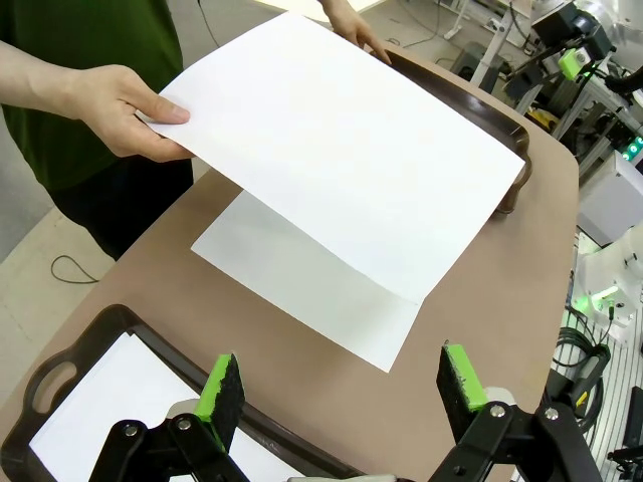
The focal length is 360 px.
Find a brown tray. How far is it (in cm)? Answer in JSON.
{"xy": [489, 119], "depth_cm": 69.1}
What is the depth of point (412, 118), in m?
0.338
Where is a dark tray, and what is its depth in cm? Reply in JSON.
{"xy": [117, 320], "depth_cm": 37.1}
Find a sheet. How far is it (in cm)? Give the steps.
Location: (251, 243)
Endpoints: (216, 219), (403, 342)
Apparent size = √((403 − 216)² + (342 − 219)²) = 224 px
True size ≈ 29.6 cm
Depth = focal length × true size / apparent size = 360 × 29.6 / 224 = 47.6 cm
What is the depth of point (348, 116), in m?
0.326
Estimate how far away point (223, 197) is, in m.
0.500
